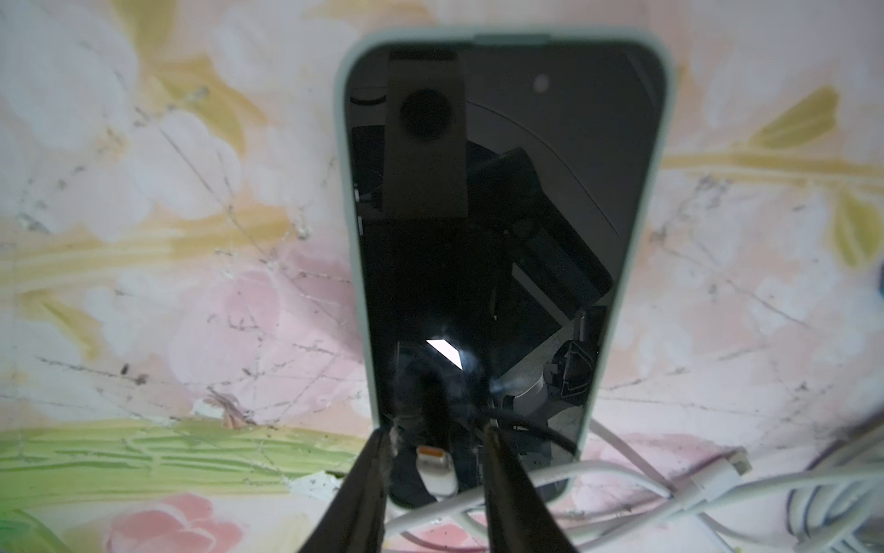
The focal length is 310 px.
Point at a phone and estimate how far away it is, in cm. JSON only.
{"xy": [502, 133], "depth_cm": 6.8}
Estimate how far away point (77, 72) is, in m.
0.071
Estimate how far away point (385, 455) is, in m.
0.087
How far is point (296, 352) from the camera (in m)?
0.103
